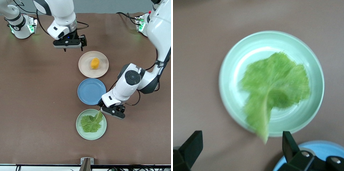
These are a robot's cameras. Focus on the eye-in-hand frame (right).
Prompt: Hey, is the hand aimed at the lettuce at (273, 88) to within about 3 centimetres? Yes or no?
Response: no

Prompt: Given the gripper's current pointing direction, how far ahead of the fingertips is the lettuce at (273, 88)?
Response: approximately 0.096 metres

